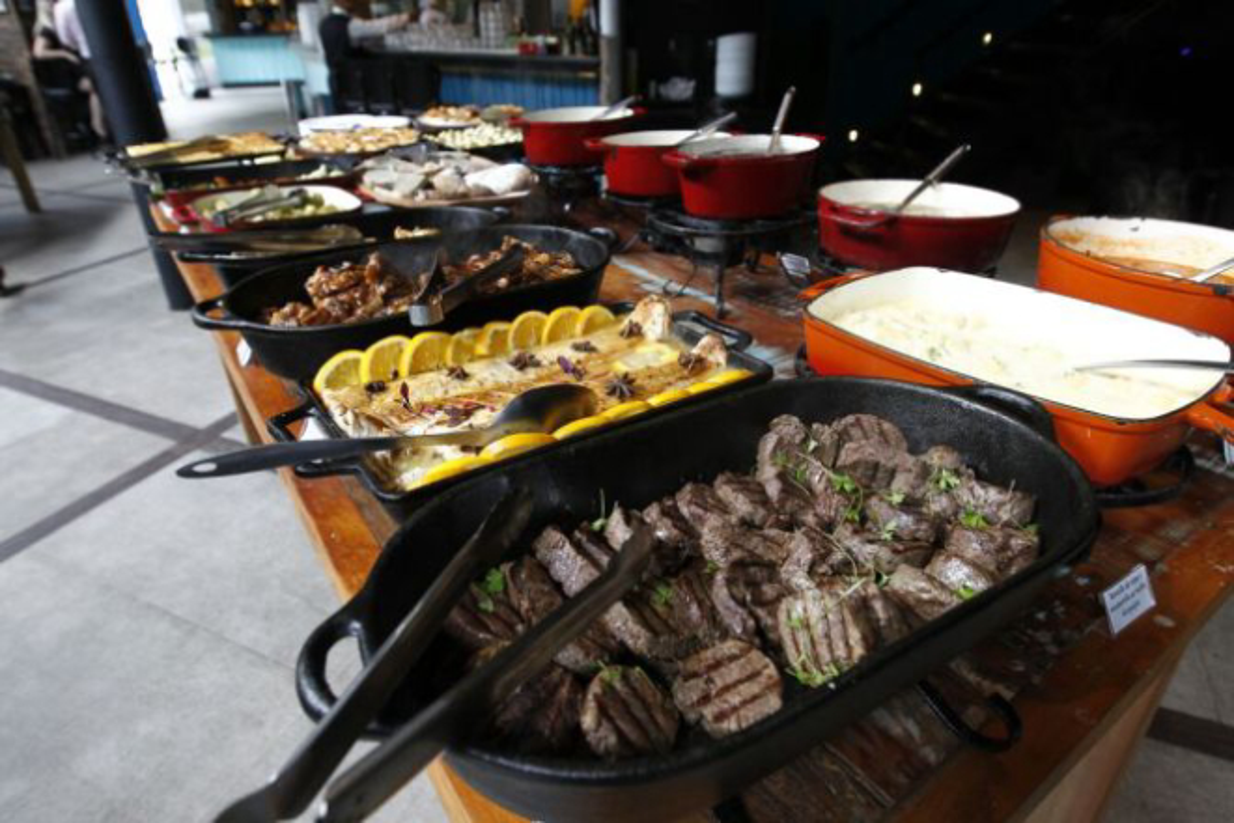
Is the grilled steak slice at 727,687 small enough across to fit a 100 millimetres opening? (Y/N)
Y
What size is the silver serving spoon at 508,420 along its longest edge?
321 millimetres
Which has the larger distance to the camera, the small white sign card at 1128,599 or the metal serving tongs at 458,292?
The metal serving tongs
Compute the depth of the silver serving spoon at 508,420 in camera coordinates.
655 millimetres
